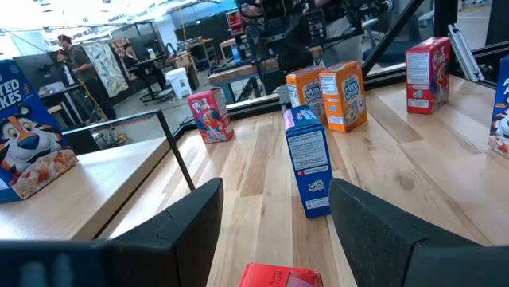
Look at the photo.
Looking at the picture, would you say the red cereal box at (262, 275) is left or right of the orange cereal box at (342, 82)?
left
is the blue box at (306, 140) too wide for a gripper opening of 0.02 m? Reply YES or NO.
YES
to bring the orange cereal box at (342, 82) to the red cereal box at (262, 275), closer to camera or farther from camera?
closer
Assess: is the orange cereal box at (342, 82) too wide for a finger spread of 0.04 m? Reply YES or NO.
YES
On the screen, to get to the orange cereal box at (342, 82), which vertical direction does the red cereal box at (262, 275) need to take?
up
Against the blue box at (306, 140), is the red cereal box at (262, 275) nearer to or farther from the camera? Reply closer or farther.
closer
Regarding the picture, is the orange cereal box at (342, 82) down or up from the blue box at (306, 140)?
up
